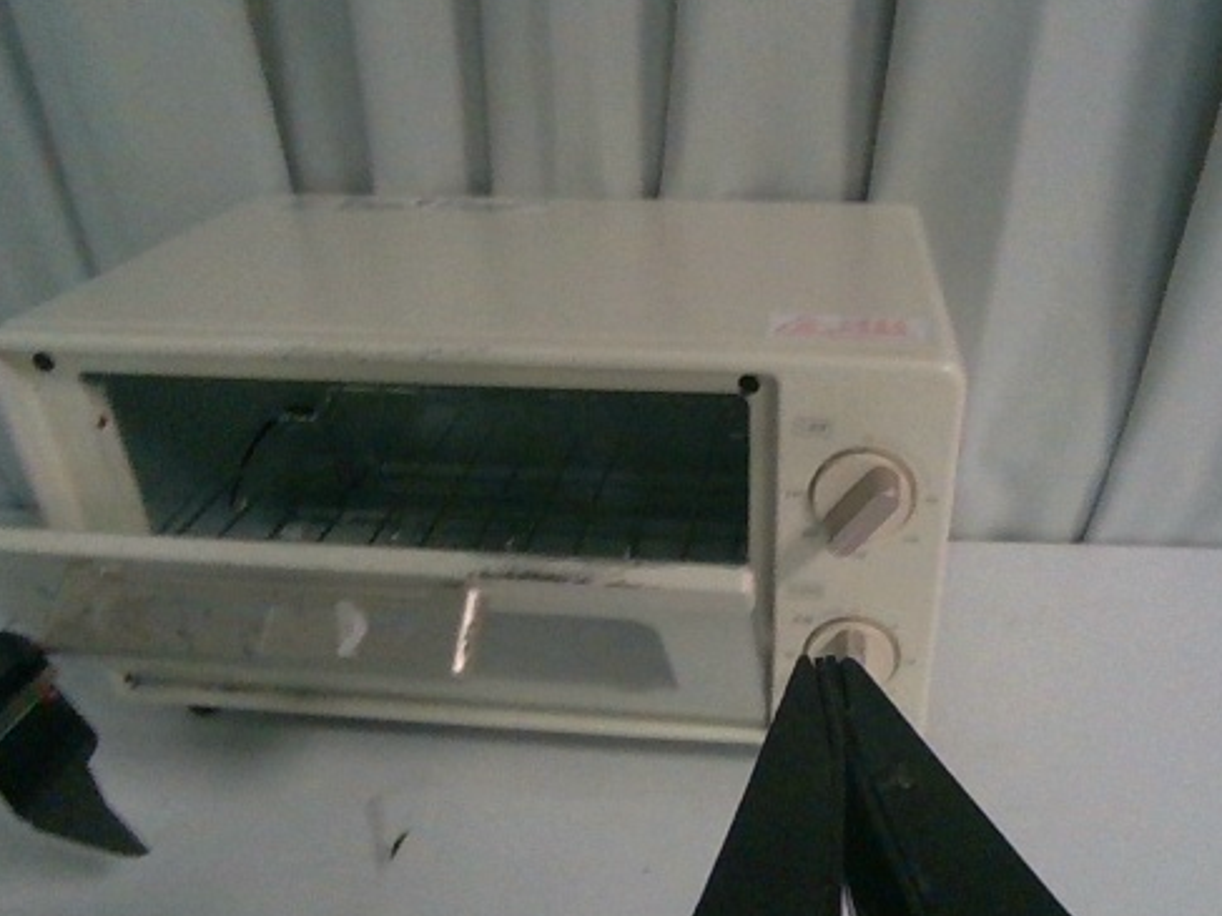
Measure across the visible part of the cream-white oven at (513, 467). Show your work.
Real size ≈ 35.7 cm
Edge pixels: (22, 460), (953, 474)
Apparent size = sqrt((953 - 22)^2 + (474 - 460)^2) = 931 px
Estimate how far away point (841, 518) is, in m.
0.355
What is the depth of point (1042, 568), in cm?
58.8
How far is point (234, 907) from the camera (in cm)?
38.9
